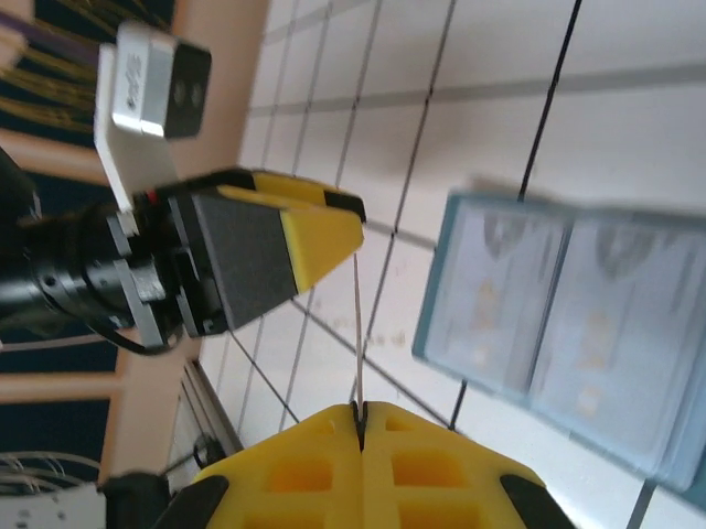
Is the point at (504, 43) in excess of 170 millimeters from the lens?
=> yes
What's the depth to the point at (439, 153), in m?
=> approx. 0.293 meters
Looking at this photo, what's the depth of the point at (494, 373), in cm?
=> approx. 22.7 centimeters
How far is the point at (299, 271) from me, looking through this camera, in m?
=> approx. 0.176 meters
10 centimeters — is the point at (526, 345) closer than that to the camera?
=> no
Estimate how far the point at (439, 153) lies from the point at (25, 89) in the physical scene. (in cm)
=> approx. 58.5 centimeters
